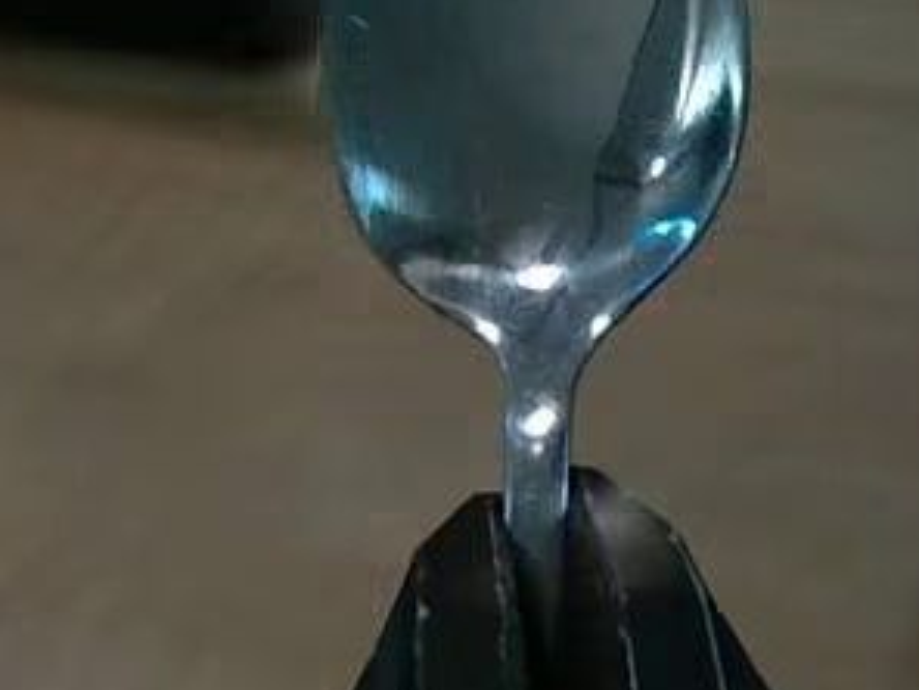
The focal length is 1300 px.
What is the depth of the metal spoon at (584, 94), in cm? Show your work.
True size ≈ 4.1 cm
Endpoints: (324, 94), (749, 94)
Size in the image = 749 - 324 = 425 px
Distance from the camera = focal length · true size / size in the image = 1300 · 4.1 / 425 = 12.5 cm
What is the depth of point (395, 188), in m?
0.121
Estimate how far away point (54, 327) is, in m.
0.323
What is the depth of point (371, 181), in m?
0.123
